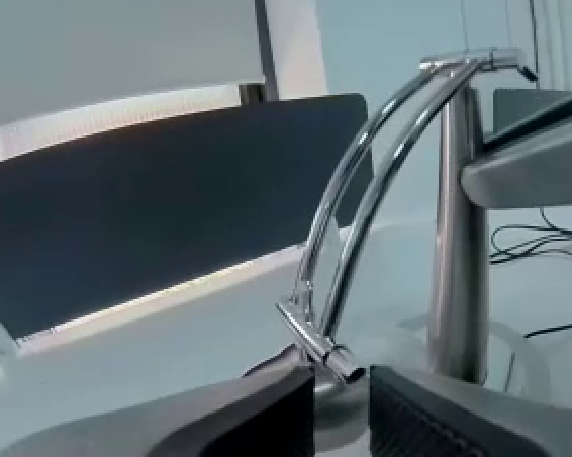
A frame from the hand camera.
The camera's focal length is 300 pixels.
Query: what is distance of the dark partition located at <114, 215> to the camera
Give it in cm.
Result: 41.4 centimeters.
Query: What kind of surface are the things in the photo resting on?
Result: They are on a smooth, pale surface that looks like a white tabletop.
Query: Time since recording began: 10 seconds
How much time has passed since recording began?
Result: 10 seconds have passed since recording began.
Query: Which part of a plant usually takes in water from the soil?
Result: The roots
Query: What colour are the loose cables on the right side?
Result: Black
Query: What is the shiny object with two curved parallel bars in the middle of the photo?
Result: It is a curved chrome metal frame with short crossbars at its ends.
